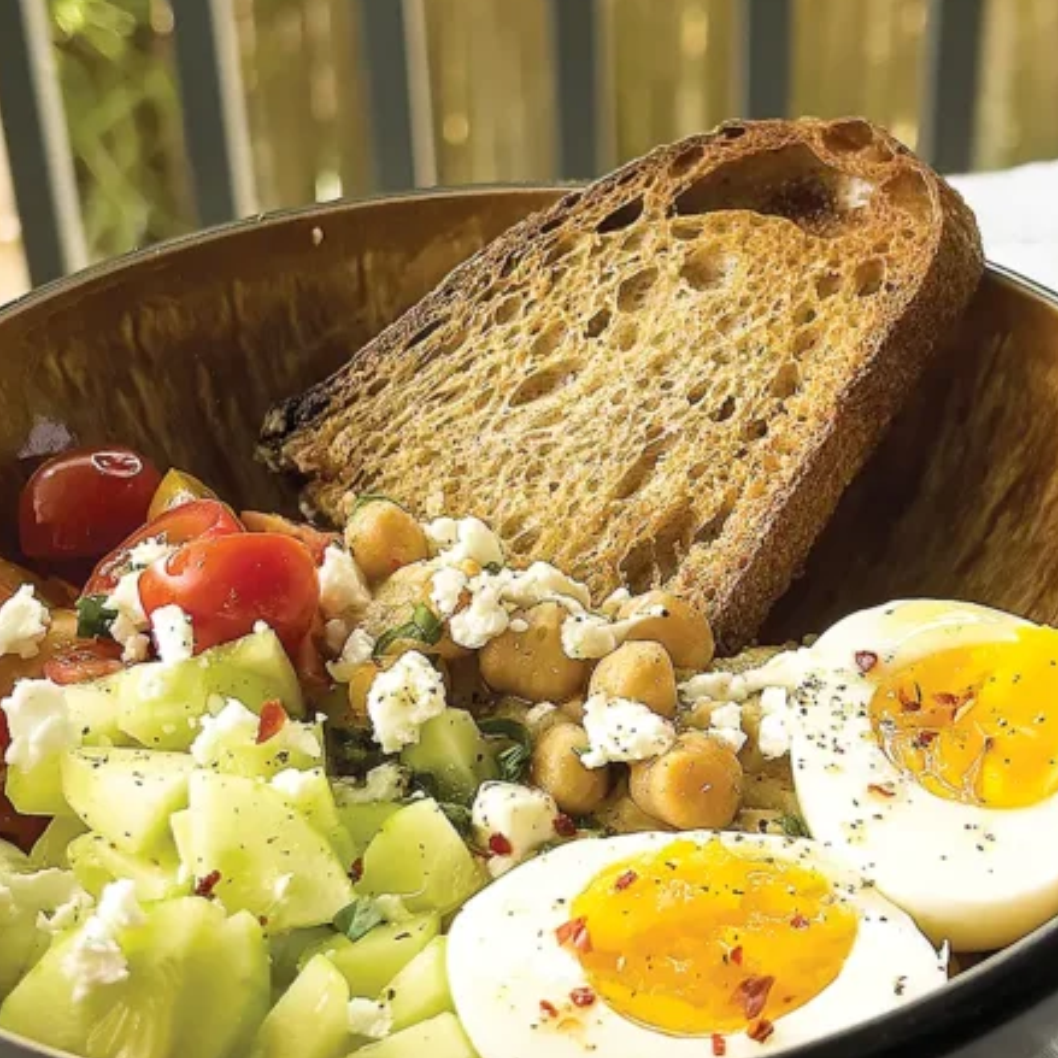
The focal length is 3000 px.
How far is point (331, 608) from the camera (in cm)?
38.2
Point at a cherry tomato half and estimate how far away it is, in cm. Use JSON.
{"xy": [237, 589], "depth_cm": 36.6}
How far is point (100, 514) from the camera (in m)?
0.394
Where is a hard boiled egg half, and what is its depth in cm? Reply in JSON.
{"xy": [671, 955], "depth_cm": 32.6}
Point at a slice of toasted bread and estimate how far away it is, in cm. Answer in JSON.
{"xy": [661, 365], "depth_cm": 42.4}
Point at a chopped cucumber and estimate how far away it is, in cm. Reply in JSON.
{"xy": [155, 994], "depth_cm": 30.7}
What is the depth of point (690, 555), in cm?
40.2
